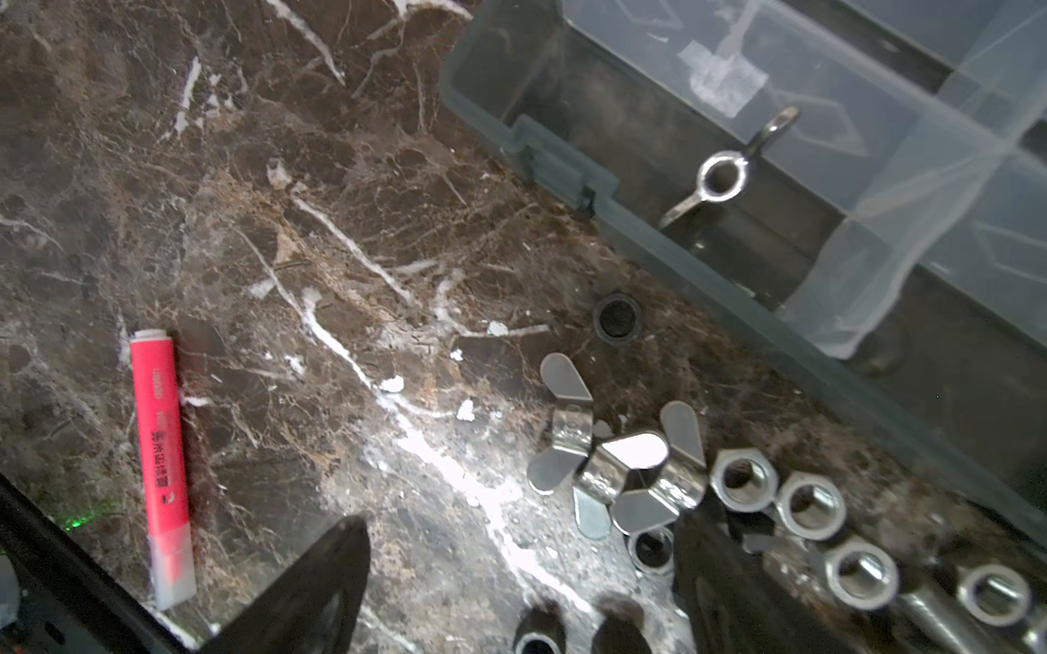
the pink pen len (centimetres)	13
